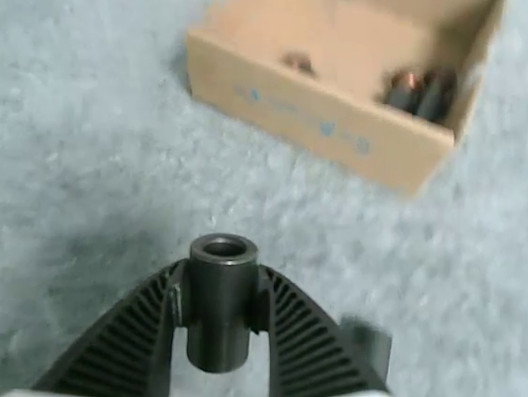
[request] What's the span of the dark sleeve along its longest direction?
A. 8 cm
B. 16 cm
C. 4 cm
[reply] C. 4 cm
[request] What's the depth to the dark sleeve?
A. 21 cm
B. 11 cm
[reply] B. 11 cm
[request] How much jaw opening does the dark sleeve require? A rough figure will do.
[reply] 2 cm
